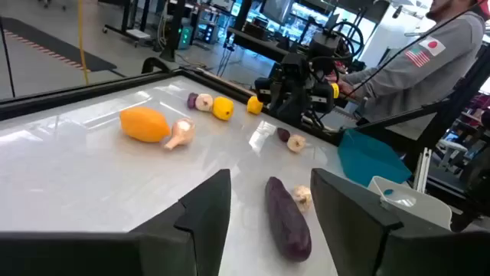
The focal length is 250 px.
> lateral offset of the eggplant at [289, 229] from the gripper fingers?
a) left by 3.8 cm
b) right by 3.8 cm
b)
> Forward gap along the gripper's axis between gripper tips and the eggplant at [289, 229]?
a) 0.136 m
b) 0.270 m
a)
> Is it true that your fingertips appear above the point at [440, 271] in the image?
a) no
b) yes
b)
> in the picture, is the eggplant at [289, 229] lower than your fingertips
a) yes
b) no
a)
